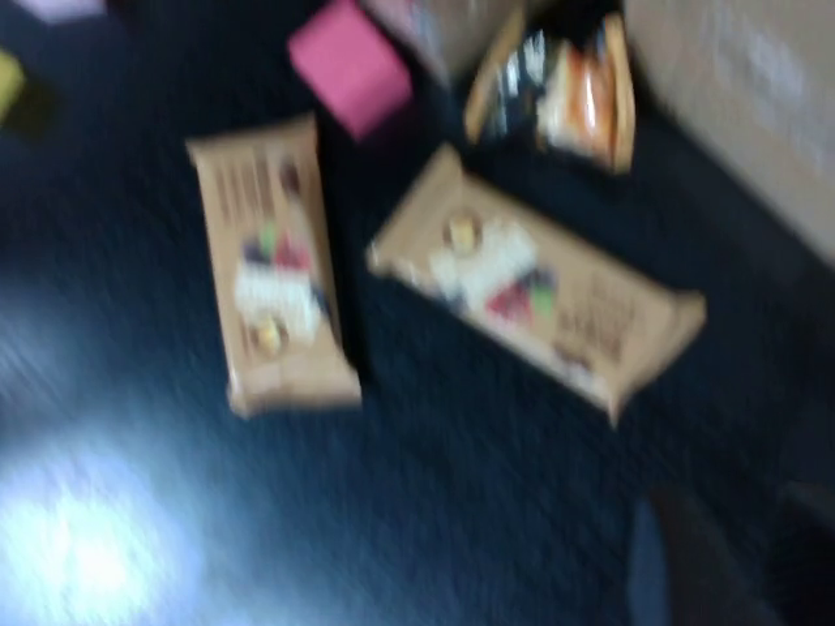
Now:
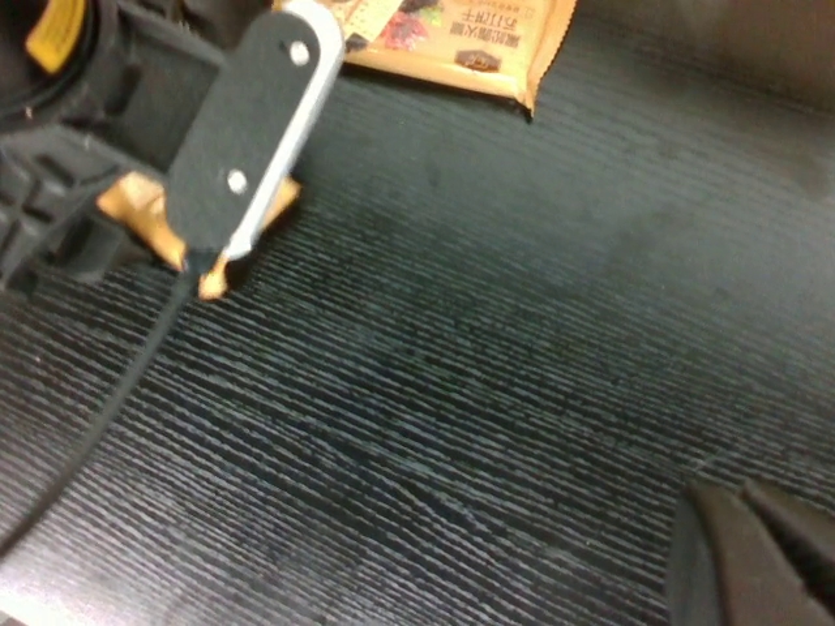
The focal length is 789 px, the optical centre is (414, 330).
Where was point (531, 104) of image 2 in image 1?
[612, 418]
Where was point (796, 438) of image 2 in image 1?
out of view
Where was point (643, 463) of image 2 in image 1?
out of view
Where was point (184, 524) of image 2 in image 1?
out of view
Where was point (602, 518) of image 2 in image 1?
out of view
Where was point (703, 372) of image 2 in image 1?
out of view
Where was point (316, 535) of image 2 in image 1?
out of view
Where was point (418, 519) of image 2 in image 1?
out of view
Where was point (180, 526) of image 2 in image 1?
out of view
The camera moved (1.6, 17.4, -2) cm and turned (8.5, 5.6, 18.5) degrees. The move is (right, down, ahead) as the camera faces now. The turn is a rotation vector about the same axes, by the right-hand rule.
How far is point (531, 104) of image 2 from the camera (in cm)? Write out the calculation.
Same point in image 1: (612, 418)
Lens distortion: small
With the camera's turn undone = (612, 418) rotated by (-8.5, -5.6, -18.5) degrees = (573, 478)
Shift in y = 478 - 104 = 374 px
Pixels from centre = 478 - 330 = 148 px
Depth = (focal length · move down - pixels from centre · move ahead) / shift = (789 · 17.4 - 148 · (-2)) / 374 = (13728.6 - (-296)) / 374 = 14024.6 / 374 = 37.5 cm
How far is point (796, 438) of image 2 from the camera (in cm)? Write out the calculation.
Same point in image 1: out of view, so can't triangulate
Depth ≈ 34.4 cm
